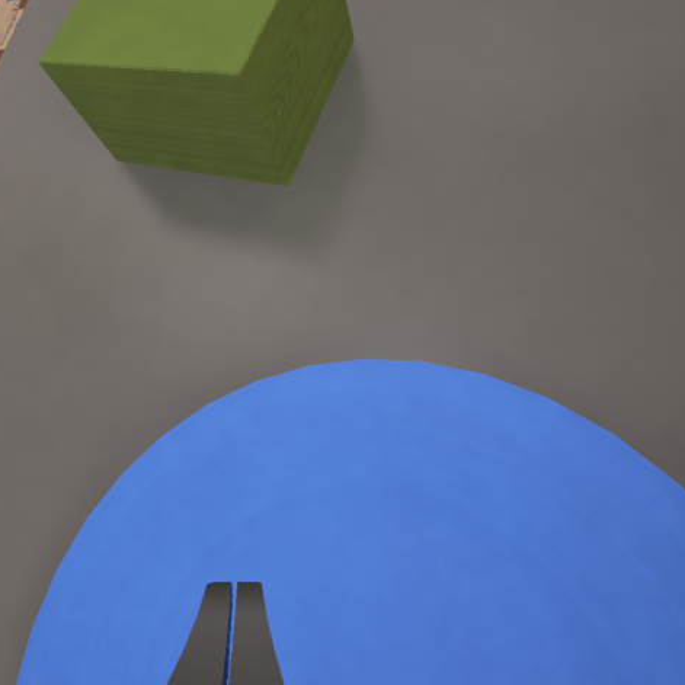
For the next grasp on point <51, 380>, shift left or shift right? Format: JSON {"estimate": "left"}
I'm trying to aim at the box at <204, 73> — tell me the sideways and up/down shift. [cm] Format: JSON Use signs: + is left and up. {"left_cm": 2.3, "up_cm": 8.6}
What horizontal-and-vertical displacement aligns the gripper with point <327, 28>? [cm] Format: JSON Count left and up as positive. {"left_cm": -3.6, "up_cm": 10.5}
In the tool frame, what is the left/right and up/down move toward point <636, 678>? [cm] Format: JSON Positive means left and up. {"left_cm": -12.0, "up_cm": -7.7}
